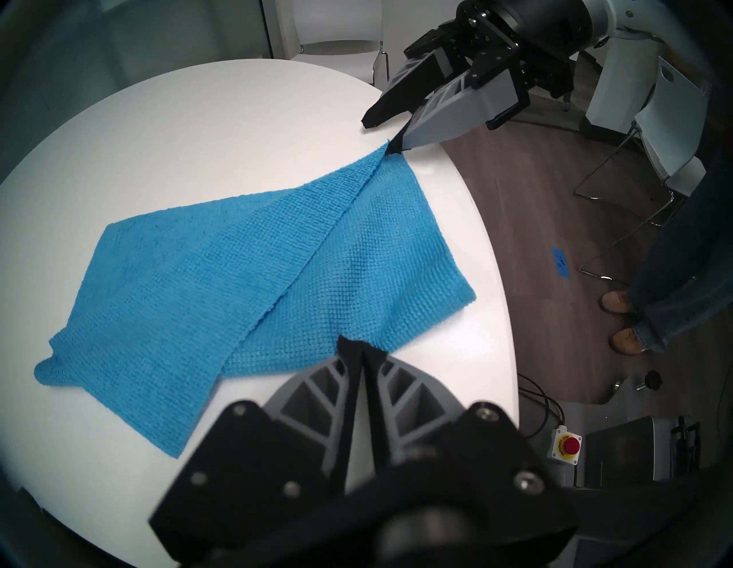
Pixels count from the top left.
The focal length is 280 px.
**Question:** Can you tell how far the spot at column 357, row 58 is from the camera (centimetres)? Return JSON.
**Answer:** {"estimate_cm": 124.2}

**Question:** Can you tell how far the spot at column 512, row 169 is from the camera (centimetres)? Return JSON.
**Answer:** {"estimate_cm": 139.1}

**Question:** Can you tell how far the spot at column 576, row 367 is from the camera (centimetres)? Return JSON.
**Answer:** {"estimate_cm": 81.0}

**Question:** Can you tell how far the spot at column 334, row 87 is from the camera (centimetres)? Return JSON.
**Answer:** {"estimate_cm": 28.8}

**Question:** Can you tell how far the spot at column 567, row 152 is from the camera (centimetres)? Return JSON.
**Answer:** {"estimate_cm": 149.8}

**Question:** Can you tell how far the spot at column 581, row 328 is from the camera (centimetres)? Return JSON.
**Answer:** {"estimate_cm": 88.3}

